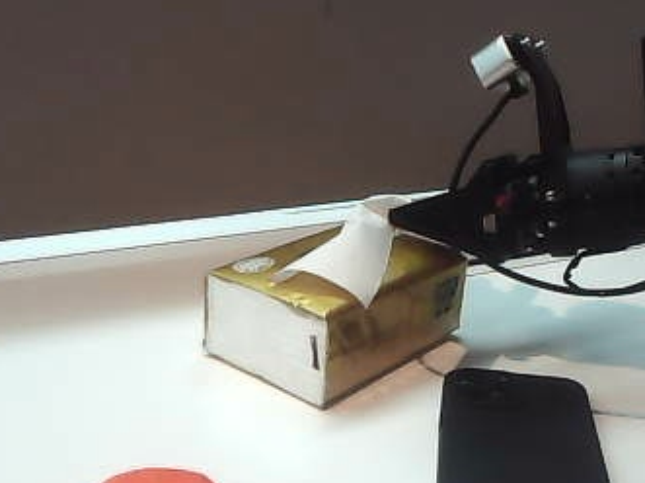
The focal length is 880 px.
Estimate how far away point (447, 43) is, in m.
0.756
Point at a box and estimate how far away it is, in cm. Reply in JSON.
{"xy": [299, 330], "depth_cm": 48.0}
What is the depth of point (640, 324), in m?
0.608
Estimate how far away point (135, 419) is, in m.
0.472
